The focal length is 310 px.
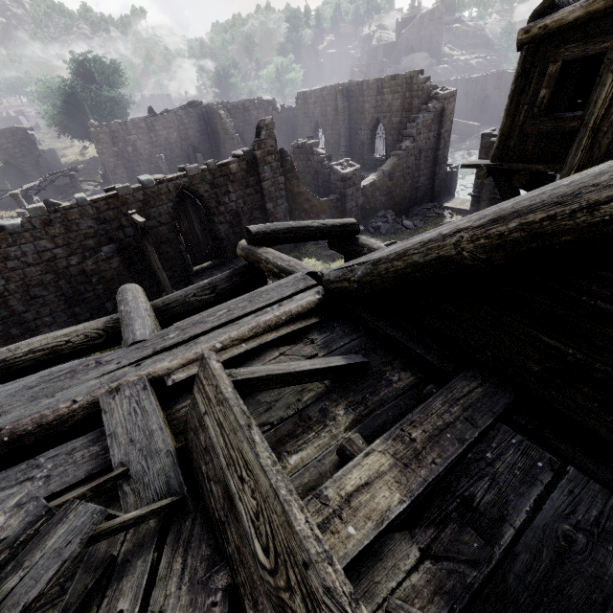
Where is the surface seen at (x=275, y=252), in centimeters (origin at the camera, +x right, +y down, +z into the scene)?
(-51, -88, 500)

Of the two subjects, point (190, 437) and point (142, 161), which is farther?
point (142, 161)

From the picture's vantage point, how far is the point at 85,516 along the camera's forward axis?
56.1 inches

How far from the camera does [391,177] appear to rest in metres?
21.6

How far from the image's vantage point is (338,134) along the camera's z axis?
100 feet

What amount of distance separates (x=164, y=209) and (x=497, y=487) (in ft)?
49.0

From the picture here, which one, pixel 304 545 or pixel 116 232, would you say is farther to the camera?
pixel 116 232

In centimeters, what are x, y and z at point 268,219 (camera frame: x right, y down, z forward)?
(-206, -472, 1669)

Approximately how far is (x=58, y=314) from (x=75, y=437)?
12652 mm

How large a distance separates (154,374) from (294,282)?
192 cm

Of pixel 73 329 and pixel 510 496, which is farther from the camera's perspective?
pixel 73 329

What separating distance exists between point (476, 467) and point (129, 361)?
117 inches

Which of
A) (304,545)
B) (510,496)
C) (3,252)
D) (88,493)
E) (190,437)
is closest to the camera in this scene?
(304,545)

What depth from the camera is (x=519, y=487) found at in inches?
69.0

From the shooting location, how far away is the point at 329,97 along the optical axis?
2927cm

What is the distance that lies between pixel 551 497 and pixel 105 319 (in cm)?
575

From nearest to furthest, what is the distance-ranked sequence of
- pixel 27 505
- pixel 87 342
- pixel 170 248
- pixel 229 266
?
pixel 27 505 → pixel 87 342 → pixel 170 248 → pixel 229 266

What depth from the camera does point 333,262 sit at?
16719 millimetres

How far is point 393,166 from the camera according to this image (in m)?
21.2

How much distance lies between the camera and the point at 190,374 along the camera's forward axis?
2.81 metres

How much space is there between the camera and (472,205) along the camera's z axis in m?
21.9

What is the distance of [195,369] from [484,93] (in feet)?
226

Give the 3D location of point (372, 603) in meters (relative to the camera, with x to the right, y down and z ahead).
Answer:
(0.31, 1.39, 1.43)
